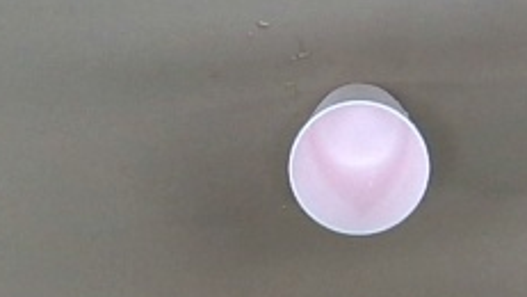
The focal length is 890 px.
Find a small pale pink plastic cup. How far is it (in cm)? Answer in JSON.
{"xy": [359, 156], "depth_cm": 53.0}
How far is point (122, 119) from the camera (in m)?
0.548
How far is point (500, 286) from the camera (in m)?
0.598
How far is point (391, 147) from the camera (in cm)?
52.2
